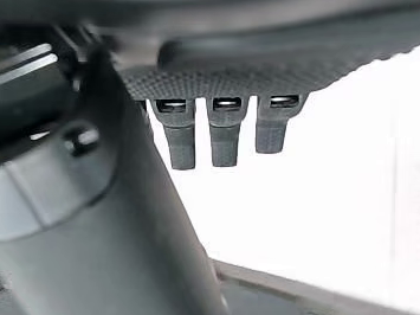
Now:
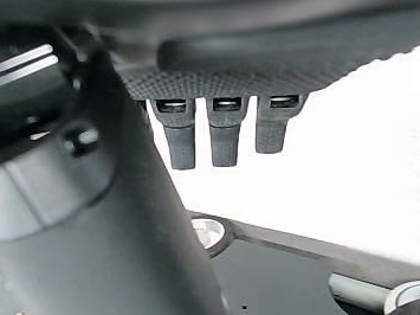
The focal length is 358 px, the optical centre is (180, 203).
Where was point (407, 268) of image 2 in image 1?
[380, 309]
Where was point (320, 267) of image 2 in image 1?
[293, 307]
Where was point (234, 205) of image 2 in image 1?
[209, 244]
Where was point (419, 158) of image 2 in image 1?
[384, 203]
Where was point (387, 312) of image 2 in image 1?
out of view
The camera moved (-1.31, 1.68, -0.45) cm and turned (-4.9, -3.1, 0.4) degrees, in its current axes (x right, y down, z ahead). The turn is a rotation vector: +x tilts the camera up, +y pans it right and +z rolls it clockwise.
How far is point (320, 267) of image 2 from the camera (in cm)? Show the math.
Same point in image 1: (293, 307)
Lens distortion: small
With the camera's turn undone = (293, 307) rotated by (4.9, 3.1, -0.4) degrees = (313, 275)
Shift in y = 275 - 267 = 8 px, too small to triangulate
Depth by eye ~ 65.0 cm
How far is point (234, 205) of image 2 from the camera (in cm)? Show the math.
Same point in image 1: (209, 244)
Lens distortion: small
With the camera's turn undone = (209, 244) rotated by (4.9, 3.1, -0.4) degrees = (229, 213)
Shift in y = 213 - 205 = 8 px, too small to triangulate
Depth by eye ~ 79.6 cm
